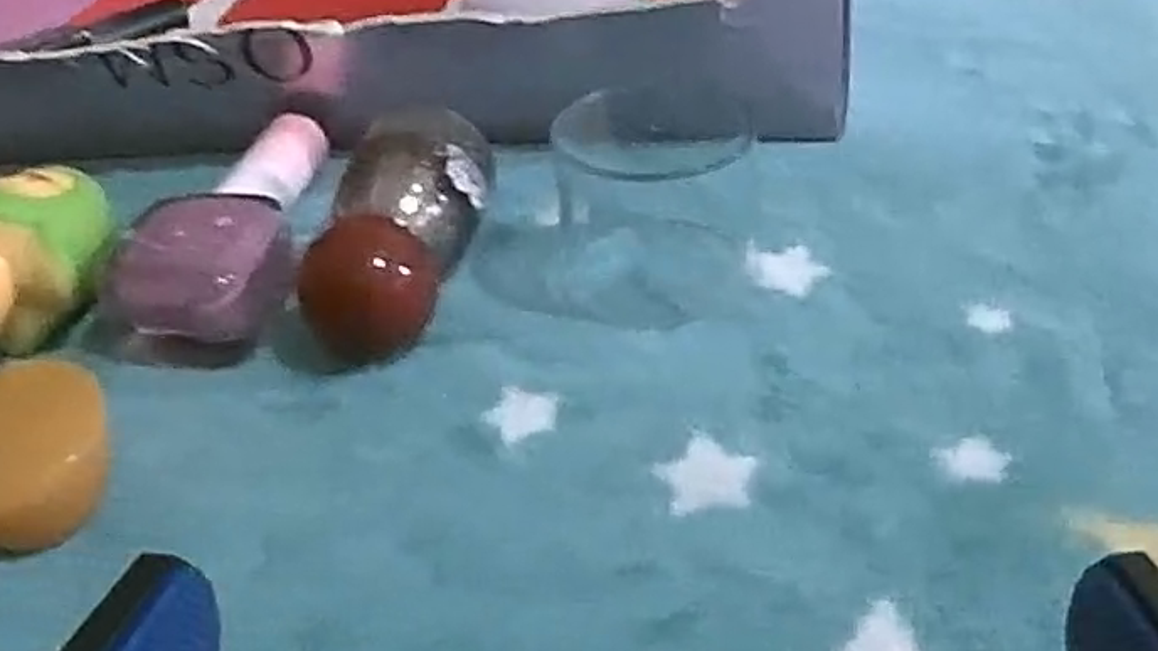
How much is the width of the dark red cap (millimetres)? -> 26 mm
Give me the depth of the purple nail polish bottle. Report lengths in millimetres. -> 184 mm
